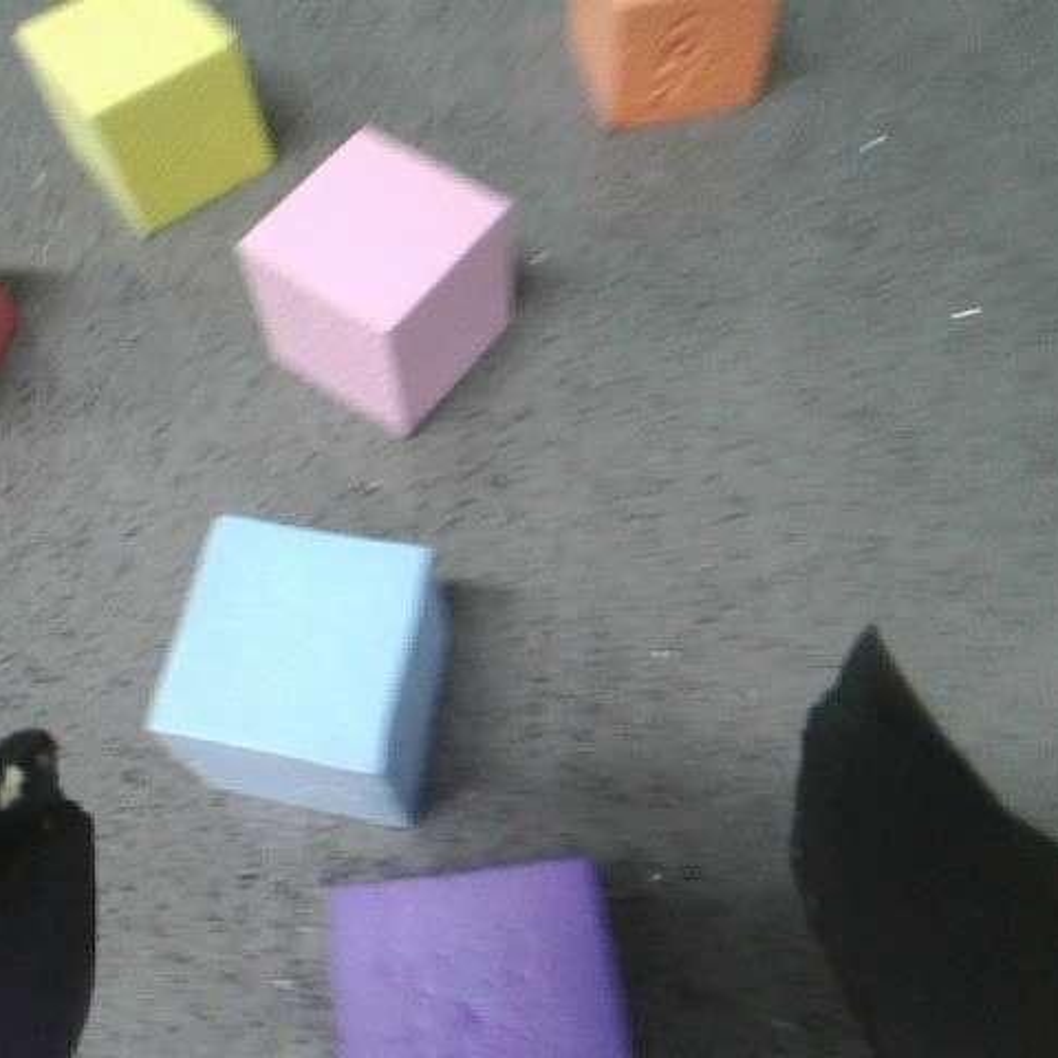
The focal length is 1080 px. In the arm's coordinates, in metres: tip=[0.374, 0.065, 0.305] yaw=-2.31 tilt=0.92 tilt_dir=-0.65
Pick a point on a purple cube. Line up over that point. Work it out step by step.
Purple cube: at (486, 964)
Spot straight below the gripper: (512, 986)
Gap right in the image ≈ -0.005 m
Gap up in the image ≈ 0.004 m
Image right, in the arm's axes = (cos(yaw), sin(yaw)) = (cos(-2.31), sin(-2.31)) = (-0.674, -0.739)
Image up, in the arm's axes = (-sin(yaw), cos(yaw)) = (0.739, -0.674)
Move = gap right · image right + gap up · image up = -0.005 · (-0.674, -0.739) + 0.004 · (0.739, -0.674) = (0.006, 0.001) m
Goal = tip + move = (0.374, 0.065) + (0.006, 0.001) = (0.380, 0.066) m
Length of the move = √(0.006² + 0.001²) = 0.006 m
Lined up before the move (within 0.02 m)? 0.006 < 0.02, so yes
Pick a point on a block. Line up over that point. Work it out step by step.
Block: at (378, 274)
Spot straight below the gripper: (512, 986)
Gap right in the image ≈ -0.028 m
Gap up in the image ≈ 0.195 m
Image right, in the arm's axes = (cos(yaw), sin(yaw)) = (cos(-2.31), sin(-2.31)) = (-0.674, -0.739)
Image up, in the arm's axes = (-sin(yaw), cos(yaw)) = (0.739, -0.674)
Move = gap right · image right + gap up · image up = -0.028 · (-0.674, -0.739) + 0.195 · (0.739, -0.674) = (0.163, -0.111) m
Goal = tip + move = (0.374, 0.065) + (0.163, -0.111) = (0.537, -0.046) m
Length of the move = √(0.163² + (-0.111)²) = 0.197 m
Lined up before the move (within 0.02 m)? 0.197 ≥ 0.02, so no
